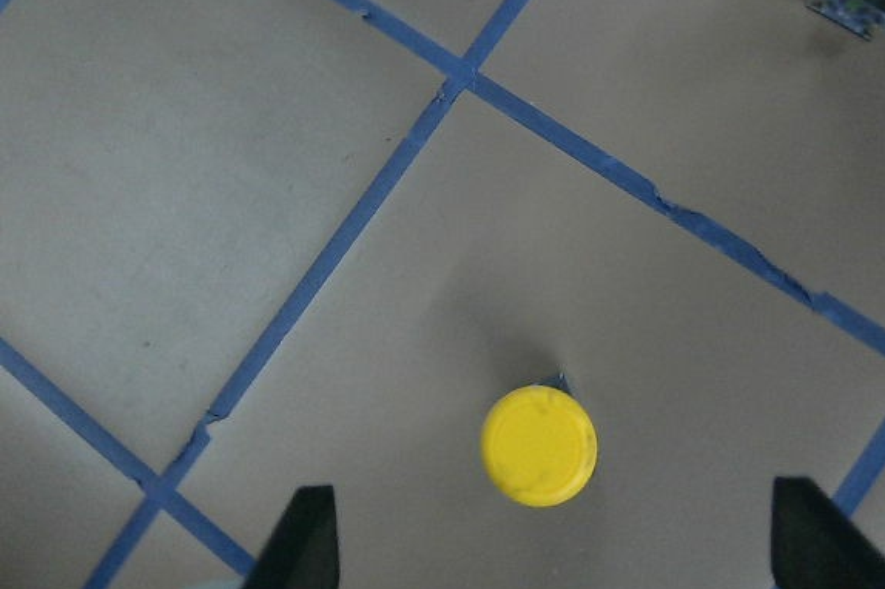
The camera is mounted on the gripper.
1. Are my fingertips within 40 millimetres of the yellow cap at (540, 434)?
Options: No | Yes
No
